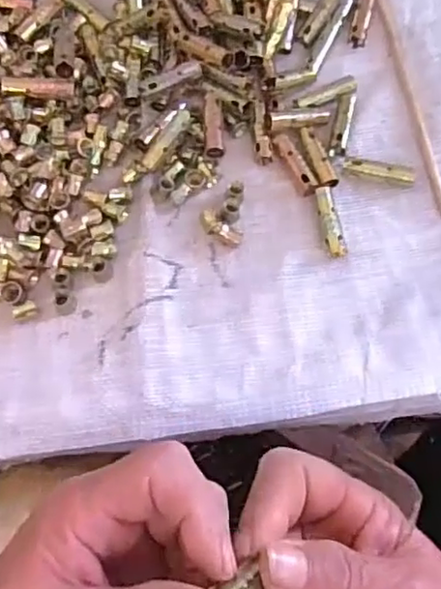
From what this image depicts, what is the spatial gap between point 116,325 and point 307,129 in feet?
0.528

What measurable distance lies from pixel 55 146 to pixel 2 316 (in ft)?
0.336

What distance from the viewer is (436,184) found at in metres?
0.366

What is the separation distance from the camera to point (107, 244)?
34.4cm

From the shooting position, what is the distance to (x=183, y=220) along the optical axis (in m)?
0.360

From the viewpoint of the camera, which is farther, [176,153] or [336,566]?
[176,153]

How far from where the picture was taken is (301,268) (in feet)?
1.153

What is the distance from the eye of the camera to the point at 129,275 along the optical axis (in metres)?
0.342

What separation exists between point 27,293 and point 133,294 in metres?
0.057

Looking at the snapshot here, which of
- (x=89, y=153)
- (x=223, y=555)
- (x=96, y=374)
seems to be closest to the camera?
(x=223, y=555)

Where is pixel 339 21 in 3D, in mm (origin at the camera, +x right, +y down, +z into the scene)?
(78, -177, 394)

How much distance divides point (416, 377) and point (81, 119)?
24.0cm

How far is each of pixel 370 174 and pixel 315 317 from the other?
0.095 metres

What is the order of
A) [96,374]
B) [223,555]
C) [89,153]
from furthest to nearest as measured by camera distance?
[89,153] > [96,374] > [223,555]

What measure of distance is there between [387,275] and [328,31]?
0.165 m

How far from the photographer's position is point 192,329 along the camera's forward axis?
33.6 centimetres

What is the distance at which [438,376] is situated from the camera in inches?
12.93

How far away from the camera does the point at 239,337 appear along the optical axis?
335mm

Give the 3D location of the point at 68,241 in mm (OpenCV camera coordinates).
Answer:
(-84, -30, 344)

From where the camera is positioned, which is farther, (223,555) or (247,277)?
(247,277)

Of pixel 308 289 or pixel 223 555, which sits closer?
pixel 223 555

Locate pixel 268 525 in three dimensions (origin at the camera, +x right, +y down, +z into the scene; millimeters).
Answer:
(17, 83, 234)

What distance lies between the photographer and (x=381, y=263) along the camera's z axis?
35.2 cm
